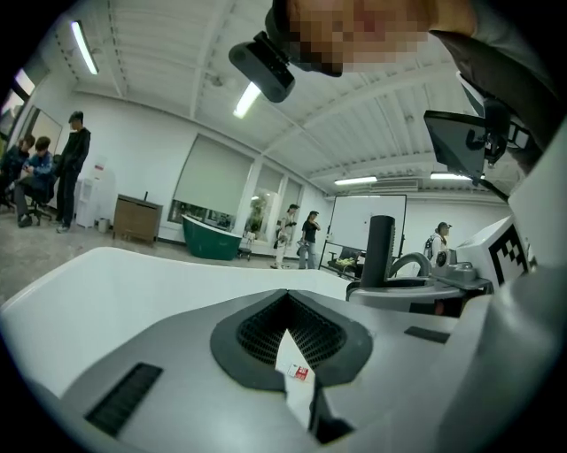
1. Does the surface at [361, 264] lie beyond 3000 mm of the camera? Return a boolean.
false
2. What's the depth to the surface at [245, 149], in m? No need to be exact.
3.09 m
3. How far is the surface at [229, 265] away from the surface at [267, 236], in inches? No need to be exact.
66 in
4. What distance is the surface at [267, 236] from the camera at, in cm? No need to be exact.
380 cm
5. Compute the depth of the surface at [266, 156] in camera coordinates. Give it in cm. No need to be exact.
344 cm
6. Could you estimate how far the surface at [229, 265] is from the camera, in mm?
2250 mm
